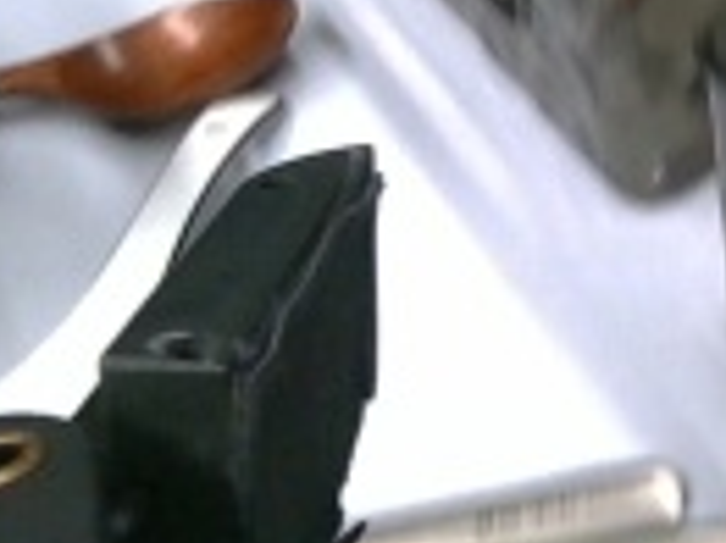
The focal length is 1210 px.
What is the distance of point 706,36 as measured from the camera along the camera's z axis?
0.180 m

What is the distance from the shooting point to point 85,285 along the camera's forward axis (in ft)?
0.971

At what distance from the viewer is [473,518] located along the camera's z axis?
0.749 feet

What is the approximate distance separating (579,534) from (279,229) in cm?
14.8

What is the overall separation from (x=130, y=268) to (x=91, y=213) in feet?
0.119

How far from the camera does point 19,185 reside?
0.323 meters

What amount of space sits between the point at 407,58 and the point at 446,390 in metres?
0.101

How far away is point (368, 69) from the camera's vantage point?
1.026ft

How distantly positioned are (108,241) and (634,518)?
14.7 cm

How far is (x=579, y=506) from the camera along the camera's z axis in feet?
0.729

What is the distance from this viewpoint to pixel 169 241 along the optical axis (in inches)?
11.06

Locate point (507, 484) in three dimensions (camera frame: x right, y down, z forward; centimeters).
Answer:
(2.8, 4.0, 23.3)

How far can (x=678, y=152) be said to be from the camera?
0.817ft

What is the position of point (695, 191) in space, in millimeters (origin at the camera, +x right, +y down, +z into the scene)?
(74, -17, 259)

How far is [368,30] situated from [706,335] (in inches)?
5.21

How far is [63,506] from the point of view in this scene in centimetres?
6.7

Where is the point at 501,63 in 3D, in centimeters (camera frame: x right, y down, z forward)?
(3.5, -5.2, 29.7)
